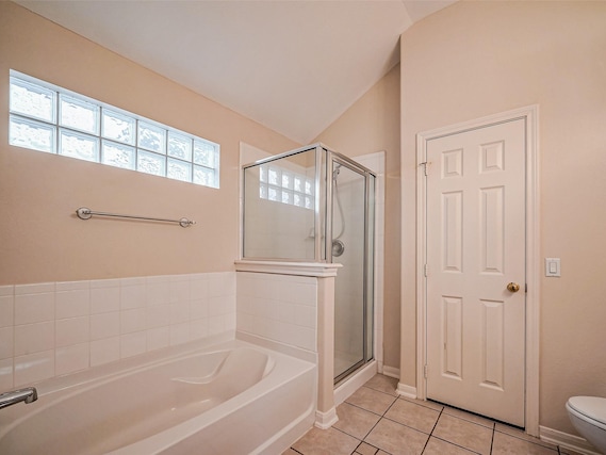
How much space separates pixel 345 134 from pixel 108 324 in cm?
253

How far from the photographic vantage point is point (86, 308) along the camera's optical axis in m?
1.54

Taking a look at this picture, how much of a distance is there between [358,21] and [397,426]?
9.27 ft

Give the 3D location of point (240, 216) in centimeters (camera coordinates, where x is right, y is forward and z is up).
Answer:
(-54, 236, 9)

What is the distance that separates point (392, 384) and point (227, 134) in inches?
98.7

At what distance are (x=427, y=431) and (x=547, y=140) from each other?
1943 millimetres

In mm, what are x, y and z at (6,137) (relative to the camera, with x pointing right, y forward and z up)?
(-1414, 1331, 428)

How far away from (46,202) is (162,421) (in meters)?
1.38

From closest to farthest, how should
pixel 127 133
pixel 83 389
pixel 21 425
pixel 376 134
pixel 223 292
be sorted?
pixel 21 425, pixel 83 389, pixel 127 133, pixel 223 292, pixel 376 134

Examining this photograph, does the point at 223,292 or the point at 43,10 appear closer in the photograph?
the point at 43,10

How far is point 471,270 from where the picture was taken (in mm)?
1904

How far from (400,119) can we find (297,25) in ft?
3.52

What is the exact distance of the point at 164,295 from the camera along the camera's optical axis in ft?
6.11

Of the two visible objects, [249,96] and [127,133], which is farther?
[249,96]

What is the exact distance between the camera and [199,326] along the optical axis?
2055 mm

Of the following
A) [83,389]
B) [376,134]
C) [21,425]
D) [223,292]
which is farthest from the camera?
[376,134]

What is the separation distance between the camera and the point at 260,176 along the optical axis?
235 cm

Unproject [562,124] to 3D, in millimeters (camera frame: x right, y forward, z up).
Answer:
(1560, 1636, 620)

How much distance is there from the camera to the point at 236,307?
229cm

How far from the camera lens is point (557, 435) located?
62.8 inches

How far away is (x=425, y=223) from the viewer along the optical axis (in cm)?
209

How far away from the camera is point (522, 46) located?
69.7 inches

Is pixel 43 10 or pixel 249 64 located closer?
pixel 43 10
